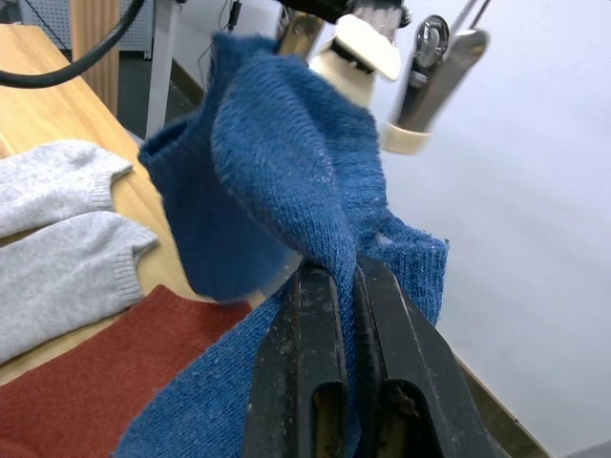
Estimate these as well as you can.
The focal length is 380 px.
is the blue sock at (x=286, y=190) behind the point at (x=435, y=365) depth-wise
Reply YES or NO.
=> YES.
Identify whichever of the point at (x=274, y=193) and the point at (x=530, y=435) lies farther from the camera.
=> It's the point at (x=530, y=435).
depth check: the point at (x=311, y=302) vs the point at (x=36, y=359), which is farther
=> The point at (x=36, y=359) is more distant.
